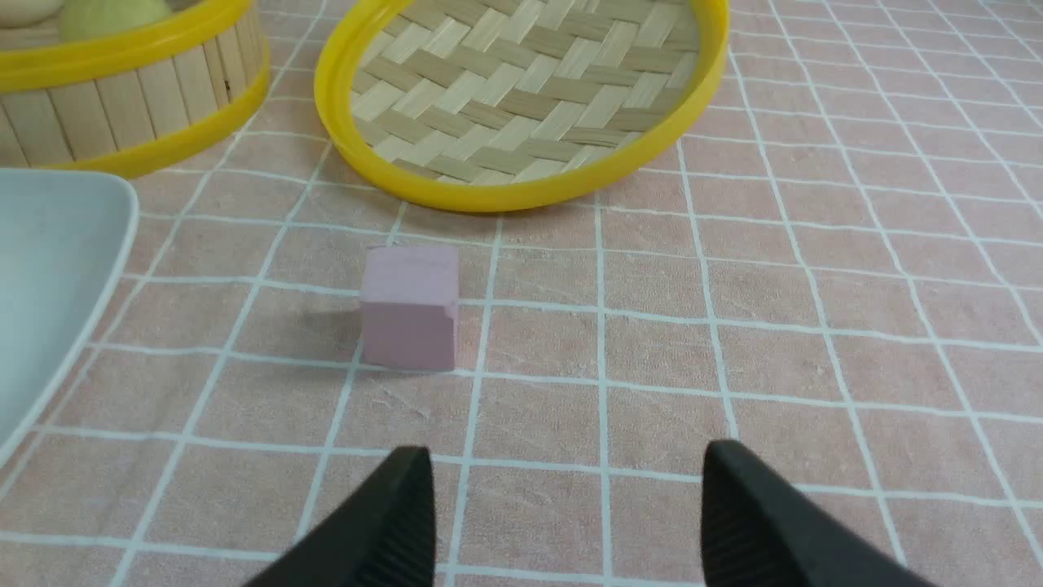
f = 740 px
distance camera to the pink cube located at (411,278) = 27.4cm
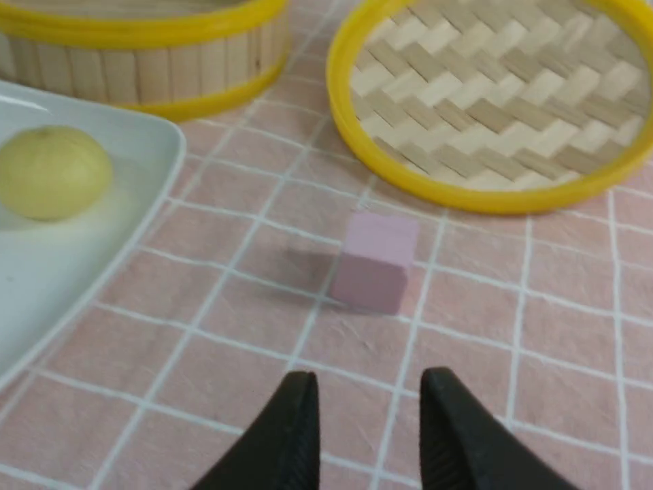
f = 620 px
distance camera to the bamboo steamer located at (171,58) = 36.7cm
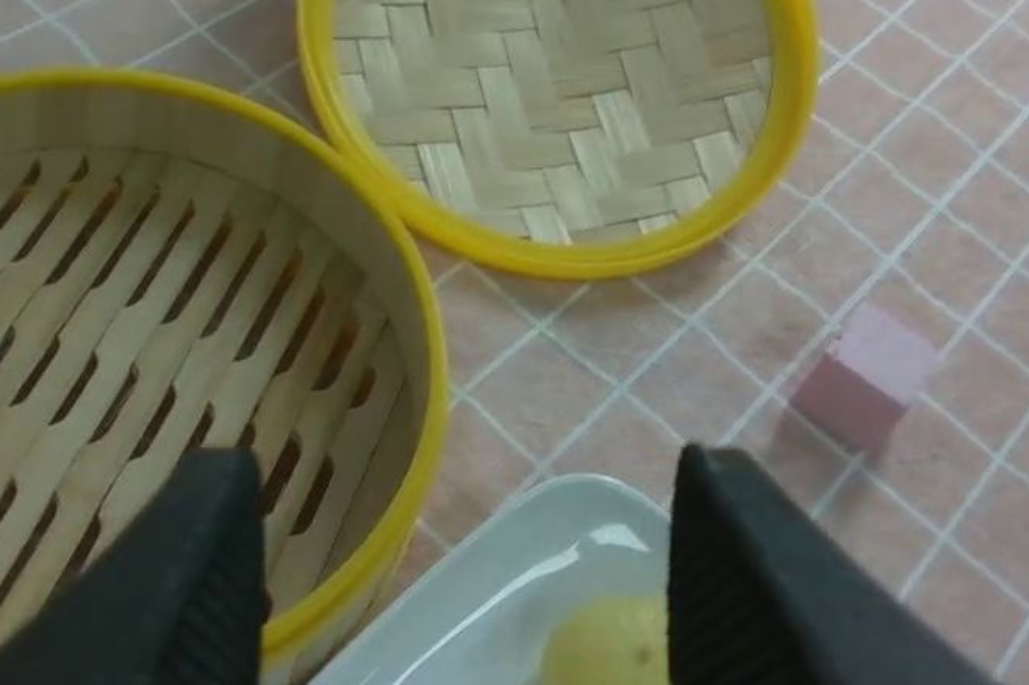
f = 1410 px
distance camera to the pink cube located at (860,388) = 52.4cm
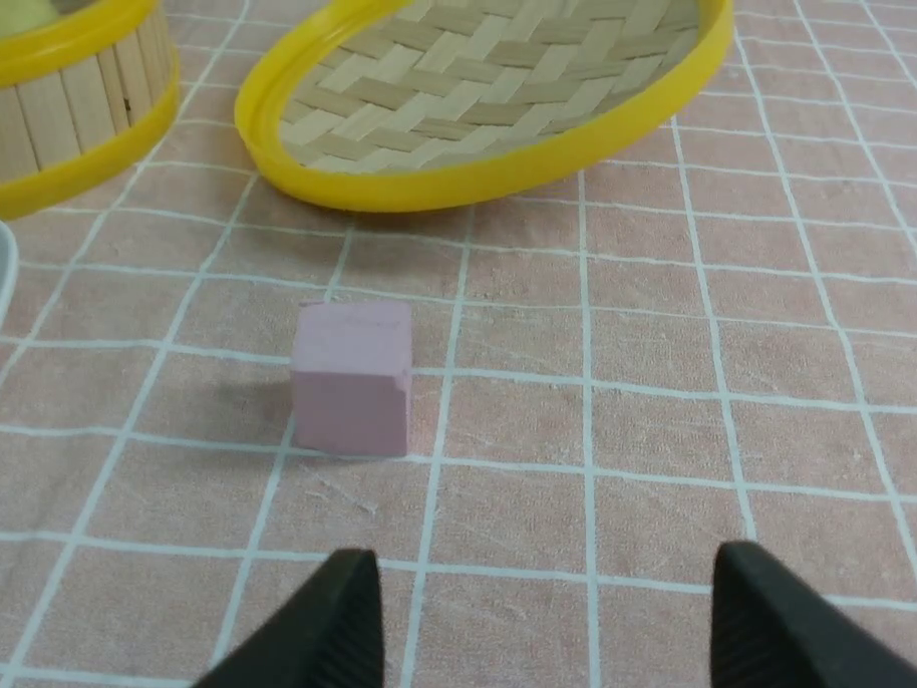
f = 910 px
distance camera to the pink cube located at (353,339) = 27.5cm
